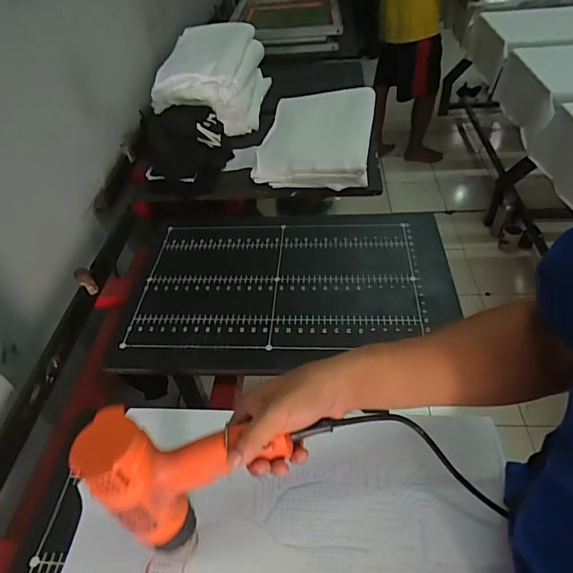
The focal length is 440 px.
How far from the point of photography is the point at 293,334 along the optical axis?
73.0cm

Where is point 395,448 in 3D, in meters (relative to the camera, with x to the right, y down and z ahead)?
(0.145, 0.216, 0.580)

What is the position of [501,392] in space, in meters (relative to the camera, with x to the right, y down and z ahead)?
(0.202, 0.099, 0.410)

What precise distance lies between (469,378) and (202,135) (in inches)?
34.29

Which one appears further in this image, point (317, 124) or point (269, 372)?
point (317, 124)

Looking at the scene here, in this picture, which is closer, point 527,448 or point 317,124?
point 527,448

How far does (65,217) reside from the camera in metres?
1.042

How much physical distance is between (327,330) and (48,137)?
2.504 ft

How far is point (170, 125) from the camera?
1.015 meters

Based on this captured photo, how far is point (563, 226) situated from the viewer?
2371mm

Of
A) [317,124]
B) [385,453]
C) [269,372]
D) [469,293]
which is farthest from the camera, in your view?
[469,293]

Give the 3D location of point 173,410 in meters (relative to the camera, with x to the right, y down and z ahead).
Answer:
(-0.168, 0.185, 0.645)

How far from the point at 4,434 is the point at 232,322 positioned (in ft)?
1.225

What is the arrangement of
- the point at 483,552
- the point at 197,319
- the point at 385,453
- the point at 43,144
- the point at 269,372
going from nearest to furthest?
1. the point at 483,552
2. the point at 385,453
3. the point at 269,372
4. the point at 197,319
5. the point at 43,144

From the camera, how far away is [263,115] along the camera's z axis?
53.24 inches

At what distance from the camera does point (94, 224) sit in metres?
1.079

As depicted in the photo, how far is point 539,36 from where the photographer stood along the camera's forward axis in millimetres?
1717

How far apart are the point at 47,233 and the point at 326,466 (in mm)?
846

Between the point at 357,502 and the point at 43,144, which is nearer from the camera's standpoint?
the point at 357,502

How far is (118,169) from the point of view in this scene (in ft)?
3.967

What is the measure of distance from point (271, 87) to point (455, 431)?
1.311 m

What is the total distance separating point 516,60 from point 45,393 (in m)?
1.879

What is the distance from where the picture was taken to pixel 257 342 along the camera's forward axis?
72.7 cm
